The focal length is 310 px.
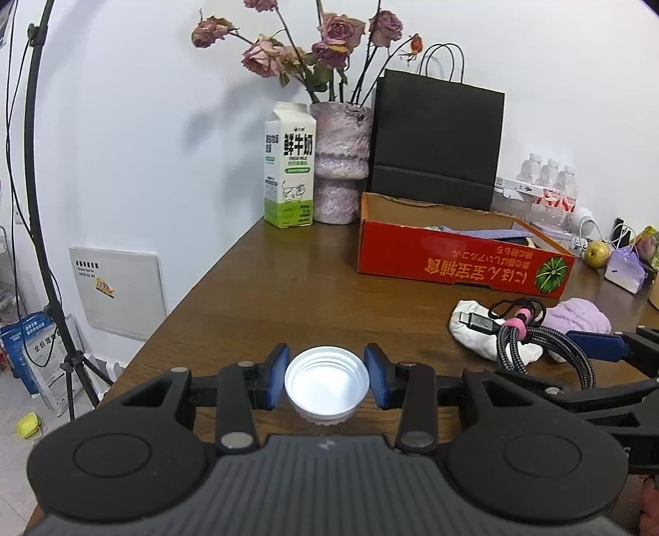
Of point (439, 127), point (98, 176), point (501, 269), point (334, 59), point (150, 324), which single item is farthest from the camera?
point (150, 324)

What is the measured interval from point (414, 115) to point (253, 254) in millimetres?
391

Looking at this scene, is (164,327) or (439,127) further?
(439,127)

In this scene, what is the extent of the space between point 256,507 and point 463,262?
38.0 cm

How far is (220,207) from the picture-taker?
28.28 inches

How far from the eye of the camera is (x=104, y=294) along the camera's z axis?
84.0 cm

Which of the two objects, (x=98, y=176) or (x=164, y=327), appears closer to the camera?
(x=164, y=327)

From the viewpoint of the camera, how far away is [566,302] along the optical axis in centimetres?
25.4

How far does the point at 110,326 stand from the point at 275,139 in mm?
905

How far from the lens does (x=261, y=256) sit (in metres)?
0.424

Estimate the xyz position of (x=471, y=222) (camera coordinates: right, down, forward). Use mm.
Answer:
(284, -103, 559)

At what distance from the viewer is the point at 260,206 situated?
71.3 centimetres

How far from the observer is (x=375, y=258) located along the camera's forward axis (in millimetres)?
380

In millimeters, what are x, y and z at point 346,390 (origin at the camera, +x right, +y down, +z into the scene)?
(8, 51, 130)

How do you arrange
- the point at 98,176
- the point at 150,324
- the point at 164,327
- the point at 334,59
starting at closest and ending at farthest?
the point at 164,327
the point at 334,59
the point at 98,176
the point at 150,324

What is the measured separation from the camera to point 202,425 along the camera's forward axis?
164 millimetres

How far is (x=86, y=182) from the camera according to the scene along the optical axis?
2.286 feet

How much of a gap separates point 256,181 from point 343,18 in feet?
1.390

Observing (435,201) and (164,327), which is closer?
(164,327)

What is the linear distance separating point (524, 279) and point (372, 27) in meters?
0.462

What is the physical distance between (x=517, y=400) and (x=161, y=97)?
86.6 cm

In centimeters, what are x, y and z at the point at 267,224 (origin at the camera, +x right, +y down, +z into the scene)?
(-11.7, -9.6, 57.4)

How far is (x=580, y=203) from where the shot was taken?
0.630 meters
